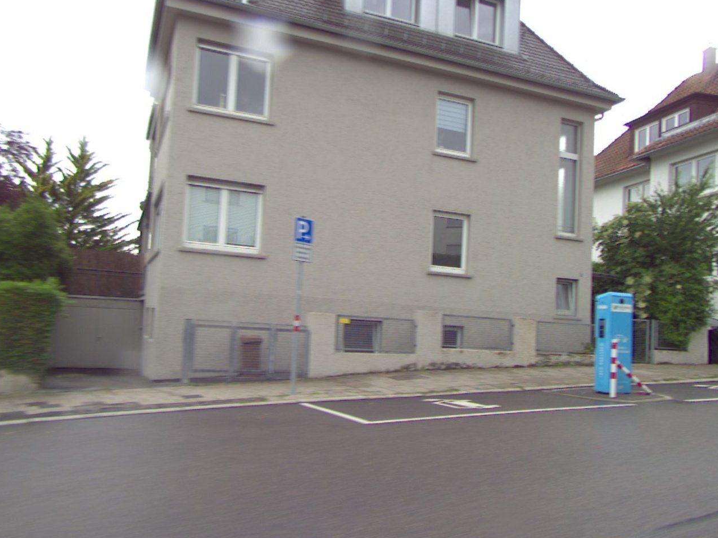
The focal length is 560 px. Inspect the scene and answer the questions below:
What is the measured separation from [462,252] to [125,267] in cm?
1151

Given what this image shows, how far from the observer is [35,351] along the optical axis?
29.1 feet

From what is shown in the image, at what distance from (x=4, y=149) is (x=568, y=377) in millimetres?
16826

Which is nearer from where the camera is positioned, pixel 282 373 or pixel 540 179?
pixel 282 373

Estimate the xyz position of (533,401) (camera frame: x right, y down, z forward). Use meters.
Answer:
(2.75, 2.03, 9.18)

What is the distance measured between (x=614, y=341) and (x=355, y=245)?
5942 millimetres

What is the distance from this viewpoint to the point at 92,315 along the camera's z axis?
1823 centimetres

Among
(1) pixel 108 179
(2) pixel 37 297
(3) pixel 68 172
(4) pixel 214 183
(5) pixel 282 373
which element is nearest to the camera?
(2) pixel 37 297

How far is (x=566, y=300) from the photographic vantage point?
16759mm

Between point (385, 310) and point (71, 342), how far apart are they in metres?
11.1

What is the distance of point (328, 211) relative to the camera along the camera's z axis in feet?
44.3

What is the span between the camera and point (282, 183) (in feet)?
42.8

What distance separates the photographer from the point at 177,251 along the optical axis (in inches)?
469

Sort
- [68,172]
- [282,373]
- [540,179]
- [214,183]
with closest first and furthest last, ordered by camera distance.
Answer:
[282,373] < [214,183] < [540,179] < [68,172]

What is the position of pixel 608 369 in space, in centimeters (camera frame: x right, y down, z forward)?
(436, 171, 1027)

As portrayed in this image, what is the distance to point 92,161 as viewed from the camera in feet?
93.4

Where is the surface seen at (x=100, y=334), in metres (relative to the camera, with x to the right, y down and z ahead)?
(-8.87, 2.15, 18.31)

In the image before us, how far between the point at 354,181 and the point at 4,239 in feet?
30.8

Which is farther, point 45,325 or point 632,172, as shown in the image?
point 632,172

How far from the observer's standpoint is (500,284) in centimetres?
1557

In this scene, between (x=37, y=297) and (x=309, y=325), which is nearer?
(x=37, y=297)

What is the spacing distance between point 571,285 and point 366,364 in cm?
744

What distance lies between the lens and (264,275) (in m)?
12.7
